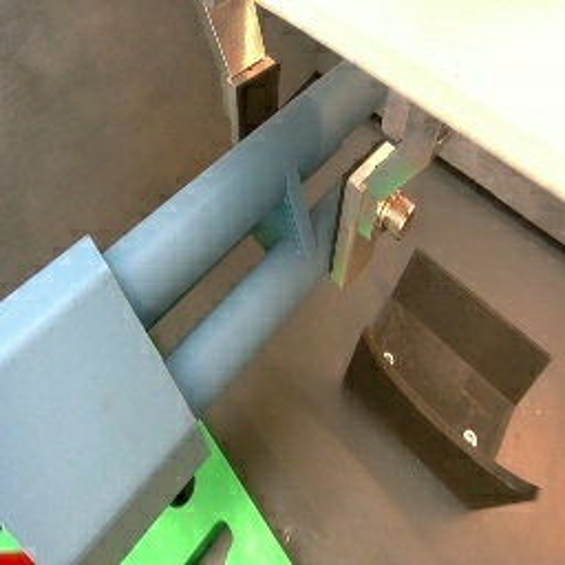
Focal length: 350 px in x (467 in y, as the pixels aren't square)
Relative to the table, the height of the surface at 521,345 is 1.3 in.
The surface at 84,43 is 4.3 in above the table.
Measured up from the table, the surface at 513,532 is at 0.0 in.
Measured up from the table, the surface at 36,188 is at 2.8 in.
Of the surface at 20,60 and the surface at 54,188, the surface at 54,188 is lower.
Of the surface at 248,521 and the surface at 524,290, the surface at 248,521 is higher.
